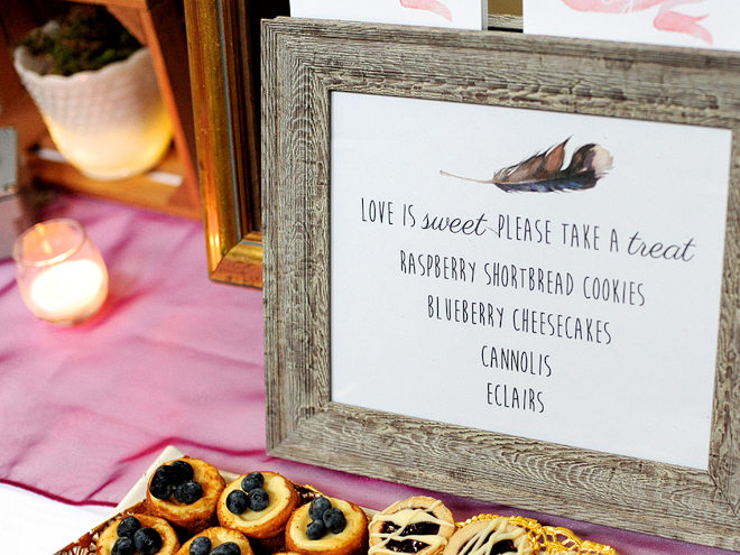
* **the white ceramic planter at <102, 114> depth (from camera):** 103.8 centimeters
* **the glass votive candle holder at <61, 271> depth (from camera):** 97.7 centimeters
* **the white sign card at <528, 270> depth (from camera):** 75.6 centimeters
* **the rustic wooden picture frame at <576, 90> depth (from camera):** 71.7 centimeters
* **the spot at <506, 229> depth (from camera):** 75.5 centimeters
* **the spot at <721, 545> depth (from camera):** 74.4 centimeters
